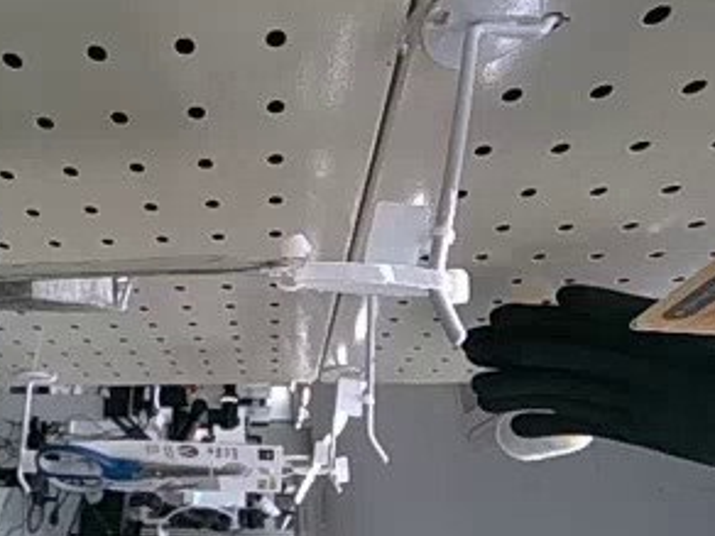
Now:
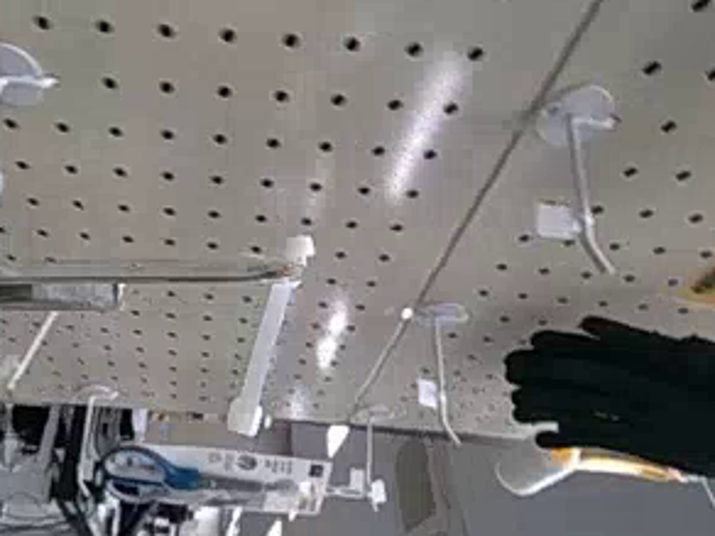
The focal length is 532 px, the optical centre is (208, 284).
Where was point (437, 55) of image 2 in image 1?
out of view
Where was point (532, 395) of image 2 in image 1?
[495, 383]
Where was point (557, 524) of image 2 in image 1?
hidden
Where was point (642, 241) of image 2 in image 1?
[640, 179]
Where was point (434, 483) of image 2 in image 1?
hidden
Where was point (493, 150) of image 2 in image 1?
[368, 88]
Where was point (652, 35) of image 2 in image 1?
out of view
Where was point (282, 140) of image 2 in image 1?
[53, 118]
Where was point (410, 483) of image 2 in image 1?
hidden
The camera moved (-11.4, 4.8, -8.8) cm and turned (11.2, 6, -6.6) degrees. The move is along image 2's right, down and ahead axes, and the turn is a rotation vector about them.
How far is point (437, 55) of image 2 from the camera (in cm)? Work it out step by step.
Same point in image 1: out of view, so can't triangulate
Depth ≈ 24.6 cm
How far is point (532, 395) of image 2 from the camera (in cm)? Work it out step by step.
Same point in image 1: (495, 383)
Lens distortion: small
Corrected for the turn = (495, 383) rotated by (-11.2, -6, 6.6) degrees = (423, 519)
Parallax in y = 519 - 395 = 124 px
Pixels from centre = 519 - 284 = 235 px
Depth = (focal length * move down - pixels from centre * move ahead) / parallax = (532 * 4.8 - 235 * (-8.8)) / 124 = (2553.6 - (-2068)) / 124 = 4621.6 / 124 = 37.3 cm
